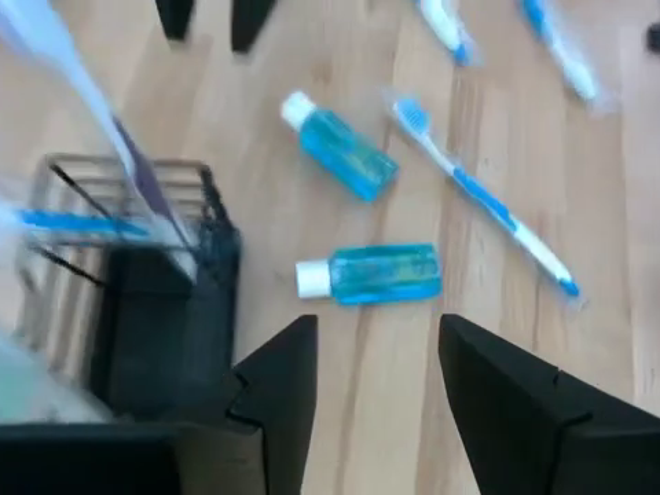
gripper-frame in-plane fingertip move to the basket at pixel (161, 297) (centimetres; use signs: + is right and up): [-11.9, -6.5]
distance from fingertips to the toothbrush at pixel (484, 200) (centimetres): 22.9
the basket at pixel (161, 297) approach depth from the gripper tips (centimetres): 15.2
